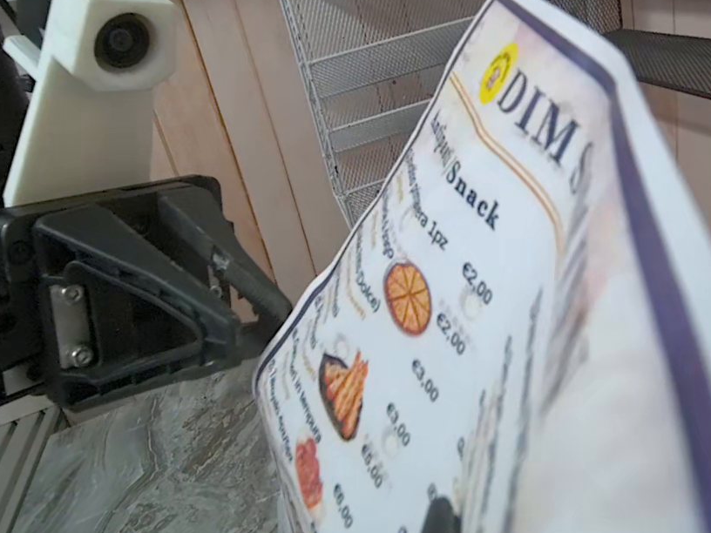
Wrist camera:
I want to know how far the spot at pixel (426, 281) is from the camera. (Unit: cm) 13.5 cm
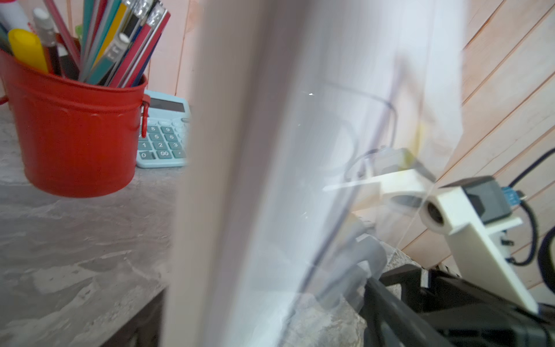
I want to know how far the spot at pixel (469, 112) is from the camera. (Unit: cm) 39.6 cm
